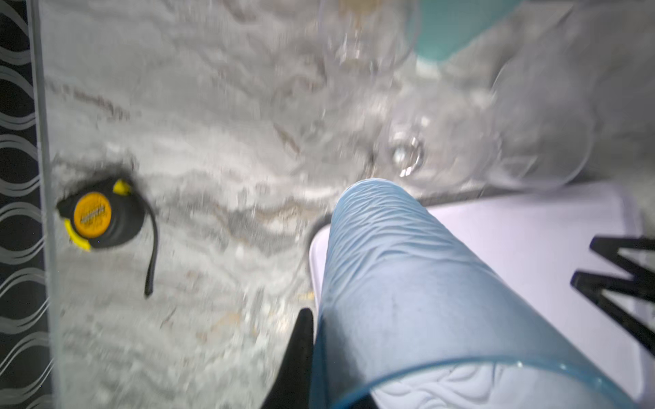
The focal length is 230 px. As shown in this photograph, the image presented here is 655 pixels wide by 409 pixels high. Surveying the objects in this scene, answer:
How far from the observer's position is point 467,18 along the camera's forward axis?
20.2 centimetres

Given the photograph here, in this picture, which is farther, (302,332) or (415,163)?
(415,163)

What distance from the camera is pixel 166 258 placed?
27.6 centimetres

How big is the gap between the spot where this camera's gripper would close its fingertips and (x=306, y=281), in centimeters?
18.9

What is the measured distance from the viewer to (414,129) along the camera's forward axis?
0.898ft

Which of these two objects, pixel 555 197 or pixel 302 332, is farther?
pixel 555 197

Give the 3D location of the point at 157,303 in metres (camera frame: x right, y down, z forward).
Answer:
(-0.200, 0.126, 0.277)

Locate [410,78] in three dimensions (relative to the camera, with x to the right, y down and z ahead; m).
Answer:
(0.105, -0.128, 0.273)

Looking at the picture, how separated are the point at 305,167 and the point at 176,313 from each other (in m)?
0.228

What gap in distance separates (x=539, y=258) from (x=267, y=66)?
0.389 metres

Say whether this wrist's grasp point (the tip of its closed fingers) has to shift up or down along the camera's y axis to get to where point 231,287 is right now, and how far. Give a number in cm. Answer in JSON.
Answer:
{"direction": "down", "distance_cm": 5.6}

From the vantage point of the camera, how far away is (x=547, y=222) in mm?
272

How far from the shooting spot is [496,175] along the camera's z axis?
0.273m

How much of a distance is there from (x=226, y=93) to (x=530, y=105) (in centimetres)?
36.3

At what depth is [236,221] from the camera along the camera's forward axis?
27.6 cm

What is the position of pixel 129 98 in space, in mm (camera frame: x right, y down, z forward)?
(-231, -106, 275)

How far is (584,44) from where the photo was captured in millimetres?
272

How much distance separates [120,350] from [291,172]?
29.0cm

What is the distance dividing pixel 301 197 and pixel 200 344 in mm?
207

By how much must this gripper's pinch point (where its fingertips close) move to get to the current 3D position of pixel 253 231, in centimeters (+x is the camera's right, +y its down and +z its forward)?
(-8.4, -0.7, 18.0)

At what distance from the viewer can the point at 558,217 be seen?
0.272 meters

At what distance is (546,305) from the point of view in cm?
27.3

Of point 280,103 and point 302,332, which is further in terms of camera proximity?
point 280,103

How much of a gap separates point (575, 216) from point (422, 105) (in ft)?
0.717

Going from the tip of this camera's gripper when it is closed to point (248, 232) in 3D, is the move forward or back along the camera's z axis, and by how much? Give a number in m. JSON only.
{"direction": "forward", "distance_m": 0.181}
